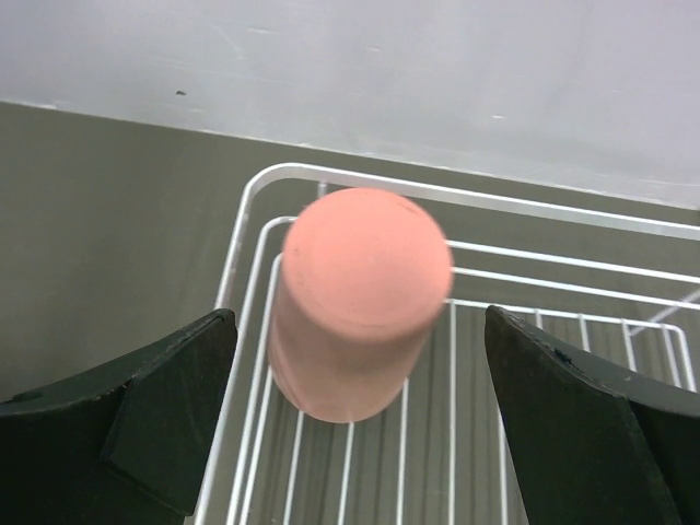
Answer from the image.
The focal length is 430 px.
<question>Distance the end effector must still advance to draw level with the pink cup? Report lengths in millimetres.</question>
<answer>12 mm</answer>
